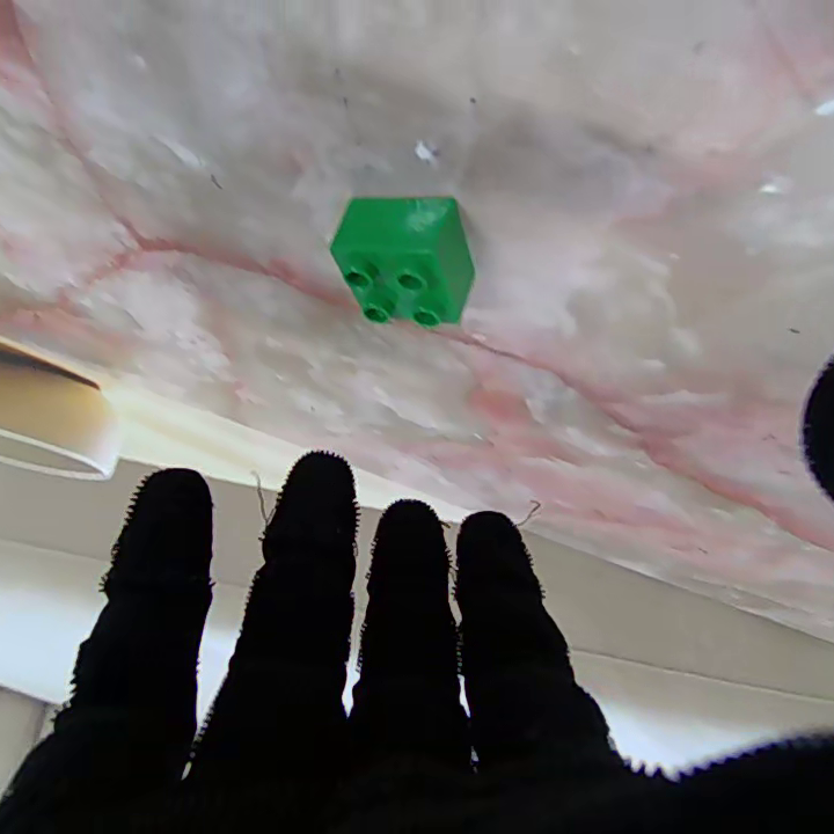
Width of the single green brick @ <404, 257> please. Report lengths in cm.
approx. 4.0 centimetres
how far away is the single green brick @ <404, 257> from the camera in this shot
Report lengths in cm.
approx. 17.0 centimetres
